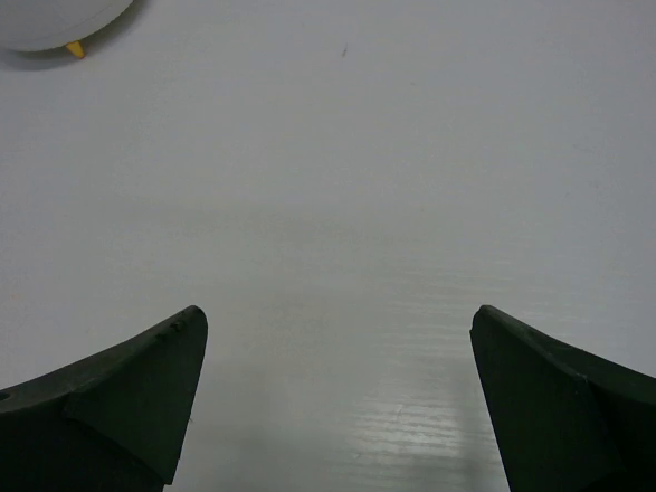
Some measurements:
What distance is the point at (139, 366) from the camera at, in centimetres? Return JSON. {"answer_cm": 10.1}
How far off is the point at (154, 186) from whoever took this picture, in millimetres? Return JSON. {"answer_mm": 272}
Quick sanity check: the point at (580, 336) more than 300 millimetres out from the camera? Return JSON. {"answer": false}
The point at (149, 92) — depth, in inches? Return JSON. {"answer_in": 12.4}
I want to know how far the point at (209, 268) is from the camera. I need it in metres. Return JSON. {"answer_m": 0.237}
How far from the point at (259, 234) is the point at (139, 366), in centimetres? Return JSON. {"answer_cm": 14.5}
